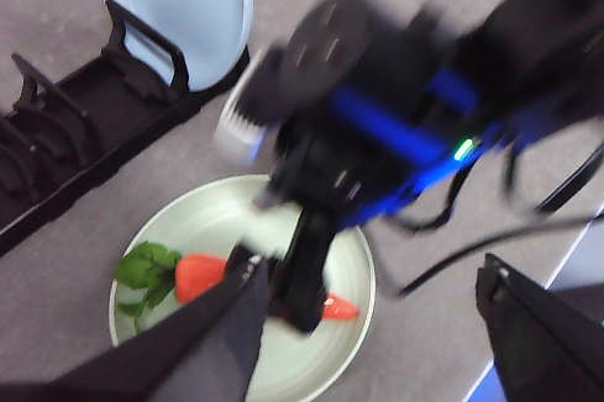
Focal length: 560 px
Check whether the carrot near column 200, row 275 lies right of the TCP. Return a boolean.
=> false
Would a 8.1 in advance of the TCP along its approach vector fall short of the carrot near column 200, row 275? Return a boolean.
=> true
